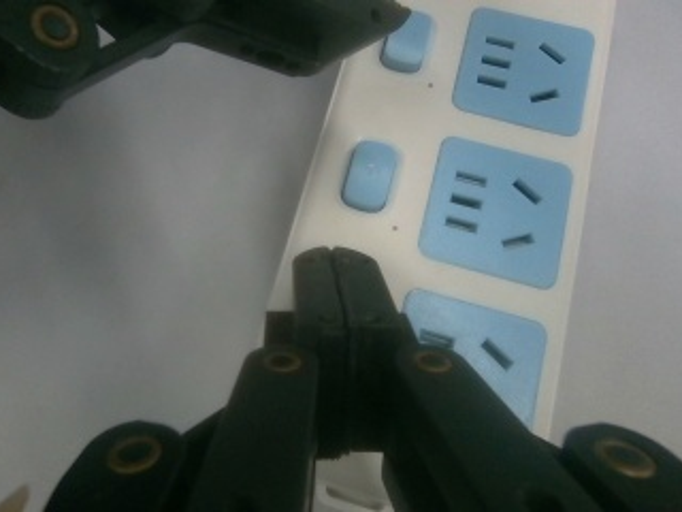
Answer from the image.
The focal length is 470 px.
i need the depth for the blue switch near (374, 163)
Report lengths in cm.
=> 11.8
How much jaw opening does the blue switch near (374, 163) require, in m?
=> 0.011
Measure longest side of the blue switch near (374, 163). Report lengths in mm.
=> 19
